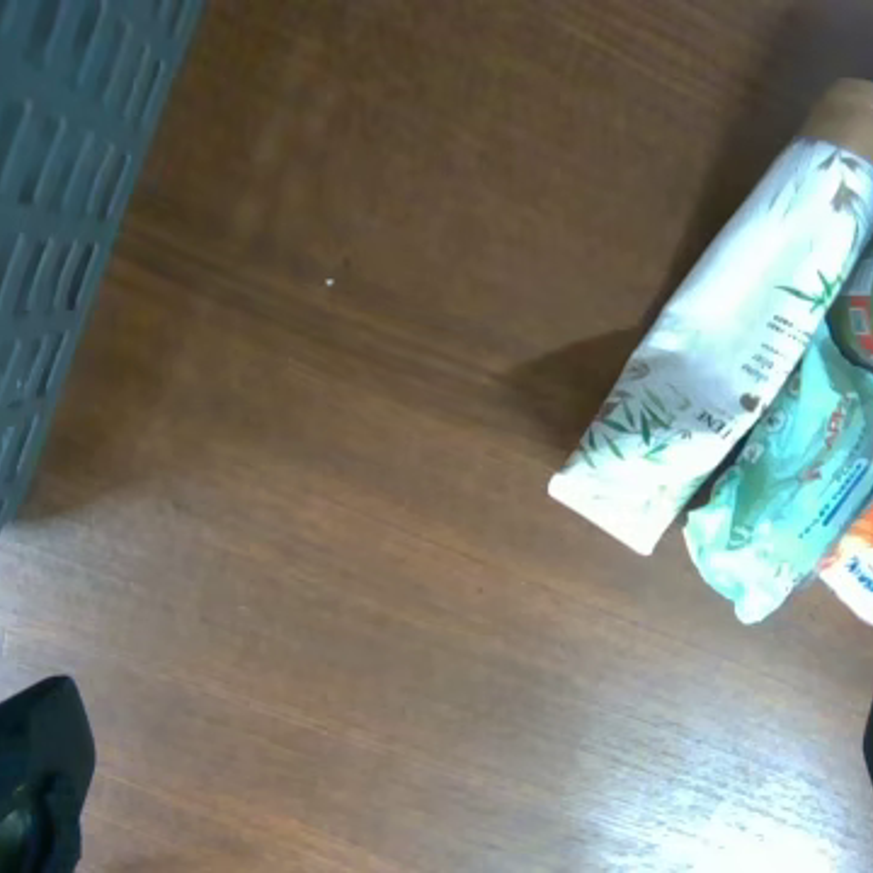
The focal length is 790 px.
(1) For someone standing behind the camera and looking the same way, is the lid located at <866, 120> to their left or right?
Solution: right
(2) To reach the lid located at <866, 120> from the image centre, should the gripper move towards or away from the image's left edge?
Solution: away from
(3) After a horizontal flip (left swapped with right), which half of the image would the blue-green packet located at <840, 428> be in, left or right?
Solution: left
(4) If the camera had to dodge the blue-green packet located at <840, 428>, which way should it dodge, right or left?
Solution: left
